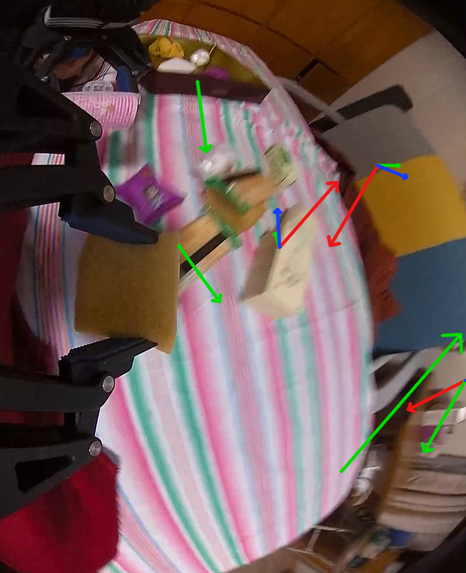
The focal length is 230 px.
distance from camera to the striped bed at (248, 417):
23 centimetres
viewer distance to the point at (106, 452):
15 centimetres
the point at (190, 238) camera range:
22 centimetres
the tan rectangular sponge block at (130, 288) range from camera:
10 centimetres
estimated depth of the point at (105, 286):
10 centimetres
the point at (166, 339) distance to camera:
10 centimetres
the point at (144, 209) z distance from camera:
20 centimetres
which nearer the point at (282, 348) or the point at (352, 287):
the point at (282, 348)
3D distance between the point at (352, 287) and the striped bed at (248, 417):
29 centimetres
